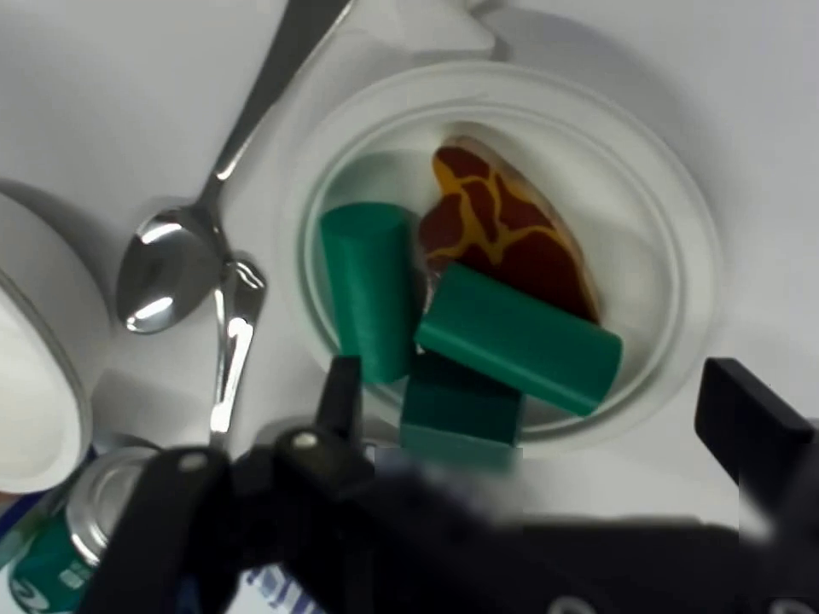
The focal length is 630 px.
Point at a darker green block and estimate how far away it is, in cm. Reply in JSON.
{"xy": [461, 400], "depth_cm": 22.3}
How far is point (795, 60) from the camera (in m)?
0.168
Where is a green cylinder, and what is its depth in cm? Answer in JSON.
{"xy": [372, 290], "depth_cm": 21.3}
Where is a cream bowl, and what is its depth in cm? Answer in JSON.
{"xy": [52, 256], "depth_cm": 26.0}
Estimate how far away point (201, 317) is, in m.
0.275
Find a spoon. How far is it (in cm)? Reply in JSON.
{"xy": [171, 264], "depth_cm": 25.0}
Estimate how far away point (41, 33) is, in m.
0.222
